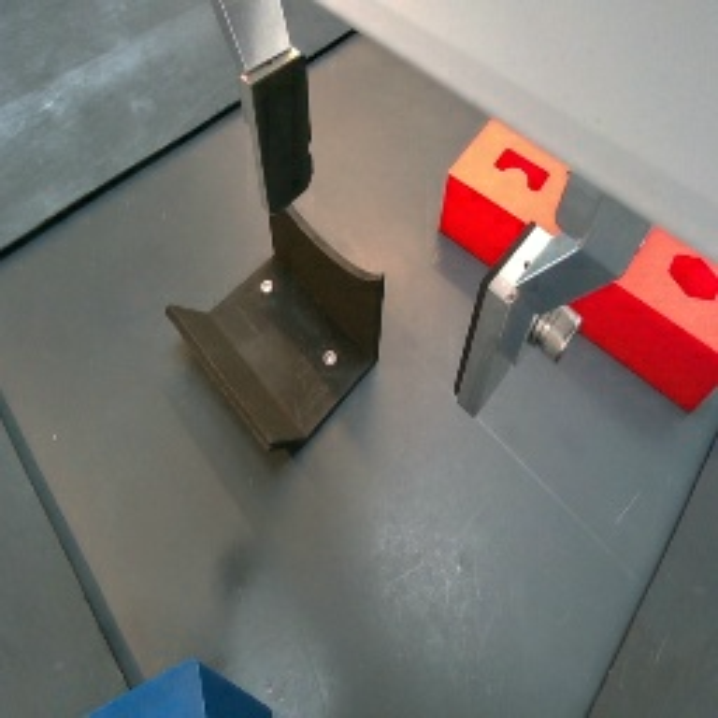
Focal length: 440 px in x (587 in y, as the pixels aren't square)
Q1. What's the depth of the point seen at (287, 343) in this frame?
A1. Roughly 34.4cm

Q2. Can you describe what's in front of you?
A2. My two gripper fingers reach over a grey work surface, where a dark holder with raised sides is fixed. A red block with shaped cutouts in its top sits partly behind the right-hand finger. The corner of something blue shows at the bottom edge of the view.

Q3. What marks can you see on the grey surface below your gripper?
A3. It has fine, pale scratches and scuffs.

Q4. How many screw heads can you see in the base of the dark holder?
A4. Two screw heads.

